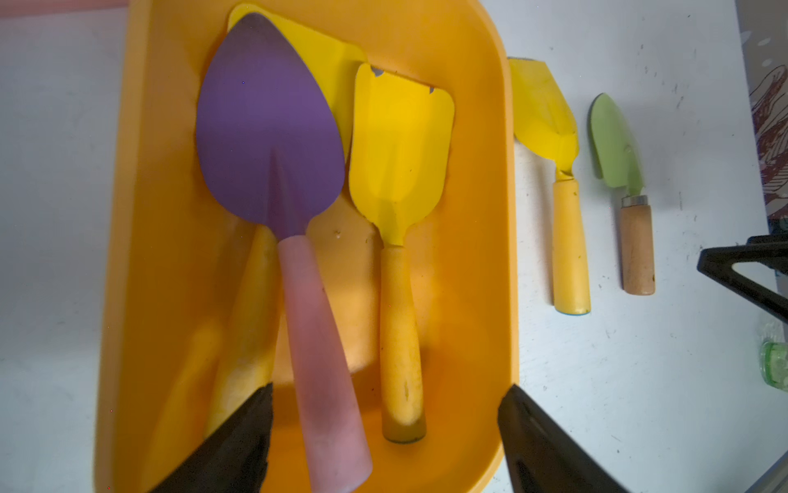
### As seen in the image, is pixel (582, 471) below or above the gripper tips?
below

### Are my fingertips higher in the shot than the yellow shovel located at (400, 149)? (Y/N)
N

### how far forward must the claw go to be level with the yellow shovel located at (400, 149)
about 11.8 cm

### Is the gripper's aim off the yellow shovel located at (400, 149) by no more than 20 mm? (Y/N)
N

